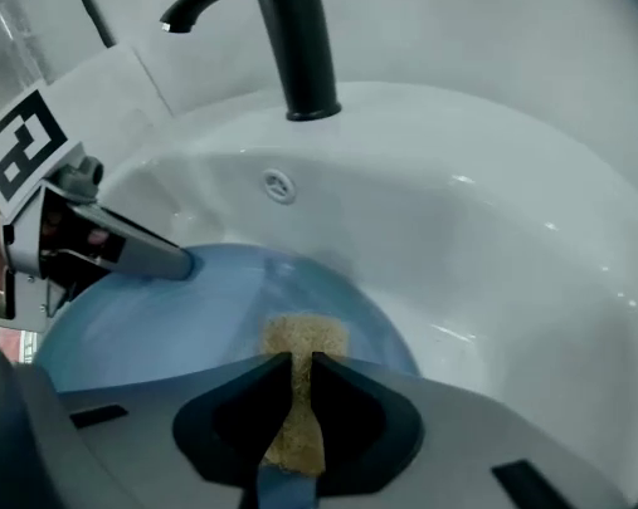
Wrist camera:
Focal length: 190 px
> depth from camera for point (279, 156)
Approximately 12.1 centimetres.
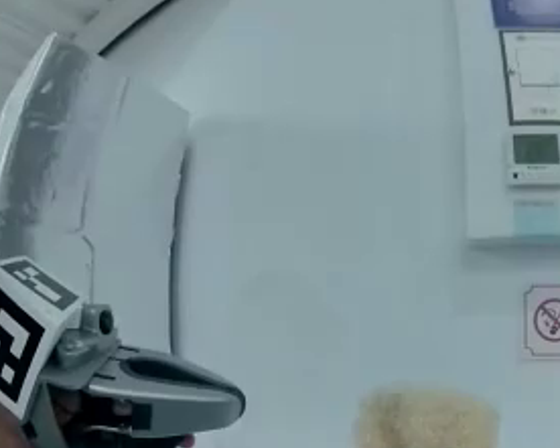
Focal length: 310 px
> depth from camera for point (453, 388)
Approximately 34.5 centimetres.
